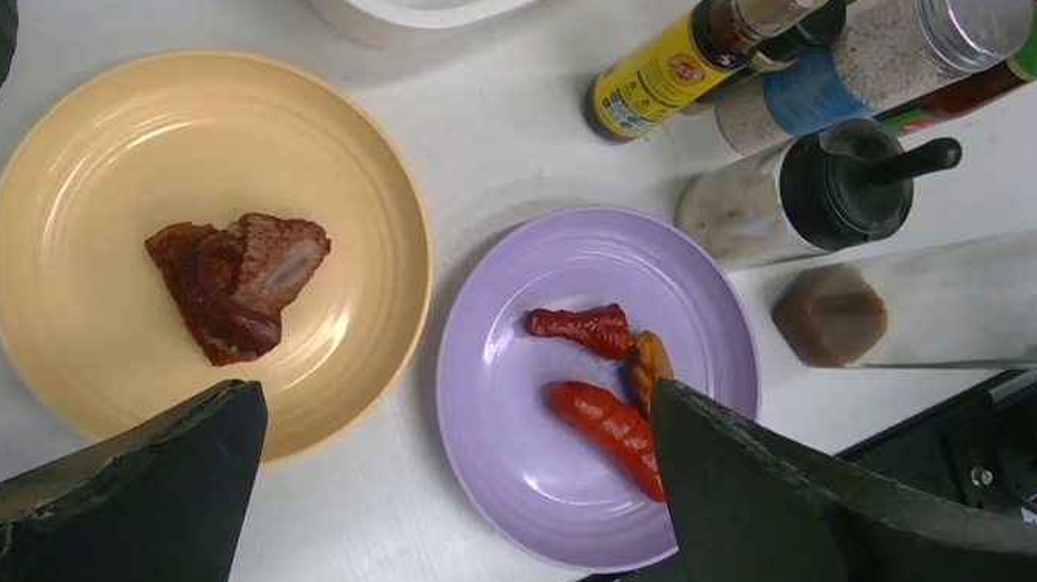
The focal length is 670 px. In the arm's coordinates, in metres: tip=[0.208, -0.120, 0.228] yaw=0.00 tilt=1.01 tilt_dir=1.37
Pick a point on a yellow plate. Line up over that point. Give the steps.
Yellow plate: at (106, 167)
Where the gripper would land: (337, 389)
Offset right in the image ≈ -0.112 m
Offset up in the image ≈ 0.104 m
Image right, in the arm's axes = (cos(yaw), sin(yaw)) = (cos(0.00), sin(0.00)) = (1.000, 0.000)
Image up, in the arm's axes = (-sin(yaw), cos(yaw)) = (0.000, 1.000)
Move = offset right * image right + offset up * image up = -0.112 * (1.000, 0.000) + 0.104 * (0.000, 1.000) = (-0.112, 0.104) m
Target = tip + move = (0.208, -0.120) + (-0.112, 0.104) = (0.096, -0.016) m
Distance to move = sqrt((-0.112)^2 + 0.104^2) = 0.153 m
Lined up before the move (within 0.02 m)? 0.153 >= 0.02, so no
